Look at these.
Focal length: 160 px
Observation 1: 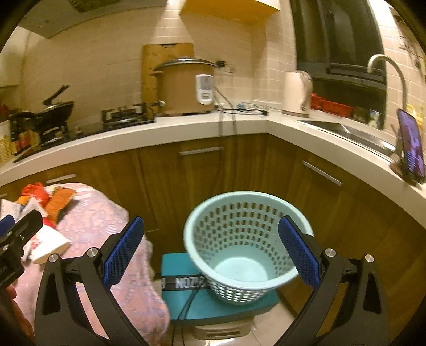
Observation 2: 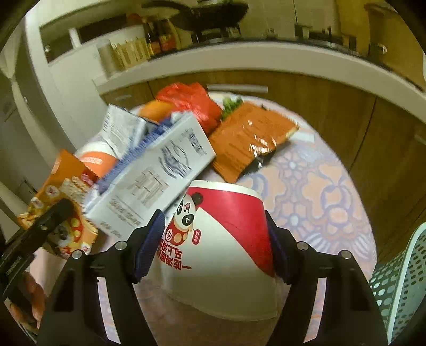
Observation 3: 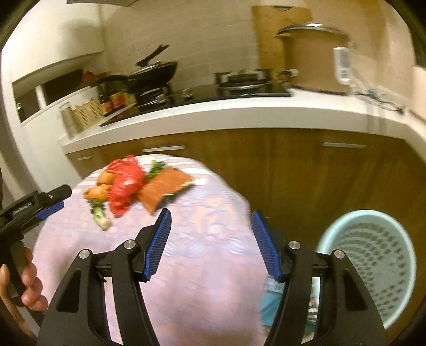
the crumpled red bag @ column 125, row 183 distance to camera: 28.2 cm
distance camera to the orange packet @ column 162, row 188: 28.2 cm
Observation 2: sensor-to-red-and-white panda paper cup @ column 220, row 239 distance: 7.4 cm
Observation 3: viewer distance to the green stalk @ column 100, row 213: 26.8 cm
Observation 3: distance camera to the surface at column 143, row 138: 44.9 cm
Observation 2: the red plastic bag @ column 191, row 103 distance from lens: 19.2 cm
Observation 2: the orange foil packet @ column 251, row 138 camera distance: 16.3 cm
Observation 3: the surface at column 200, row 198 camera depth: 28.8 cm
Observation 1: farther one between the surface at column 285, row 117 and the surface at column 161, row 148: the surface at column 285, row 117
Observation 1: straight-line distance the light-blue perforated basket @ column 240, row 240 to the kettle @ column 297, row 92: 70.2 cm
